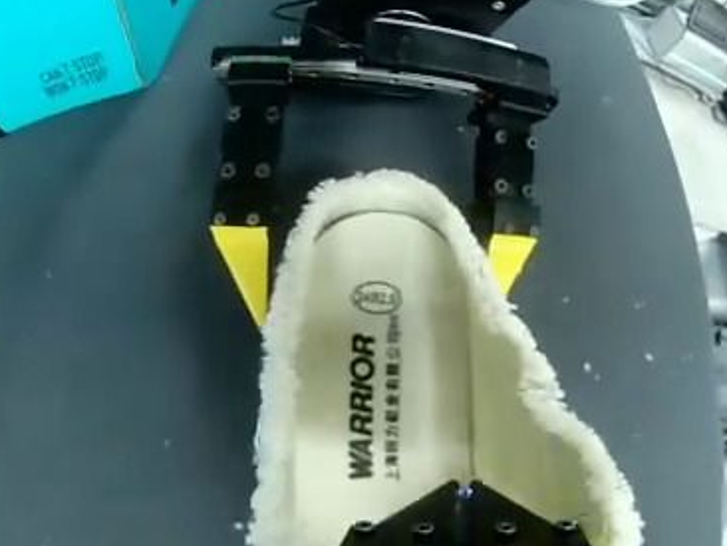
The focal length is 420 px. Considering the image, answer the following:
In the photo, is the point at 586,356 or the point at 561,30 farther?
the point at 561,30

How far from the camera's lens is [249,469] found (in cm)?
14.9

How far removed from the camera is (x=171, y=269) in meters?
0.173

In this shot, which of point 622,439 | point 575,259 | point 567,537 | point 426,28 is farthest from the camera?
point 575,259

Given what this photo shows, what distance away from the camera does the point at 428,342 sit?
14.3 centimetres

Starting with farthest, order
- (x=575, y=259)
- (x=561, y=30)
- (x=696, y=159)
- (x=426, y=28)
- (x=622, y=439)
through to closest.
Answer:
(x=696, y=159) → (x=561, y=30) → (x=575, y=259) → (x=622, y=439) → (x=426, y=28)

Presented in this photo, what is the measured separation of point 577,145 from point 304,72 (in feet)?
0.551

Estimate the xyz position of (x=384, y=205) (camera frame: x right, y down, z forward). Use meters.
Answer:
(0.007, -0.024, 0.149)

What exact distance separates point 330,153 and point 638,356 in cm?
18.9

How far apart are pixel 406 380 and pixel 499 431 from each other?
1.51 inches

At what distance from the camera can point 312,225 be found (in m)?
0.138

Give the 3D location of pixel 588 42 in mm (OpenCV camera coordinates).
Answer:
(166, -197, 270)

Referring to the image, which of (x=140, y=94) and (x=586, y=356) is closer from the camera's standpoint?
(x=586, y=356)

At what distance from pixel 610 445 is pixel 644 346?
0.059 metres

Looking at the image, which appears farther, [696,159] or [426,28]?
[696,159]

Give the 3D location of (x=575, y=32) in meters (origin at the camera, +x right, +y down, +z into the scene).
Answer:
(0.155, -0.205, 0.271)

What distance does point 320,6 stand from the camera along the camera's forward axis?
0.137 metres

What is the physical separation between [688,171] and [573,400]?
1.646m

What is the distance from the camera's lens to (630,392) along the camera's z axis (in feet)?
0.573

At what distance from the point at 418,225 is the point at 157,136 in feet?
0.485

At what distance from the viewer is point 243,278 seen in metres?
0.135

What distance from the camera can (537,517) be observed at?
2.93 inches

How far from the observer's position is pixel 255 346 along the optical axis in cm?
16.6
